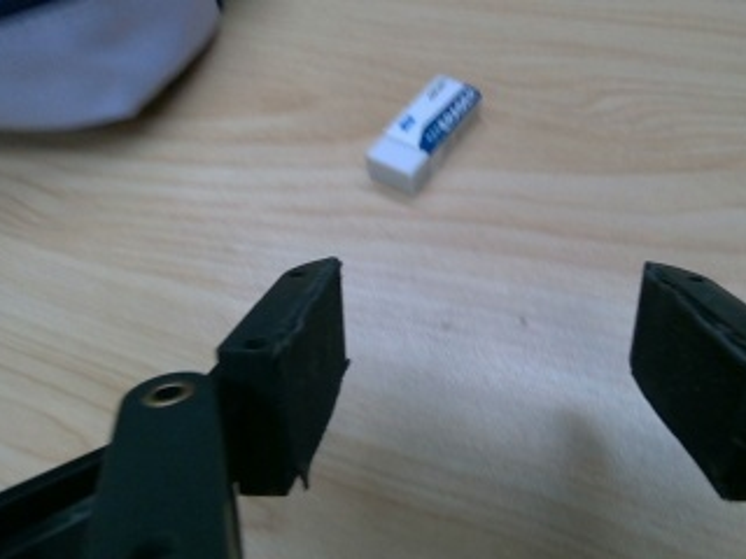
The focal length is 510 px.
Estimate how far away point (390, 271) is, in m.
0.14
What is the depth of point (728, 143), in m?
0.17
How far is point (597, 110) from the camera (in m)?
0.17
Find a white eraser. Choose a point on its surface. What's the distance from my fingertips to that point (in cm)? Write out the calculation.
Where the fingertips would meet: pixel (486, 308), depth ~ 11.2 cm
White eraser: pixel (411, 145), depth ~ 15.2 cm
Ahead = object depth - fingertip depth = 15.2 - 11.2 = 4.0 cm
Right of the fingertips ~ -1.9 cm
Down from the fingertips ~ -4.7 cm
Total distance = sqrt(ahead**2 + right**2 + down**2) = sqrt(4.0**2 + (-1.9)**2 + (-4.7)**2) = 6.5 cm
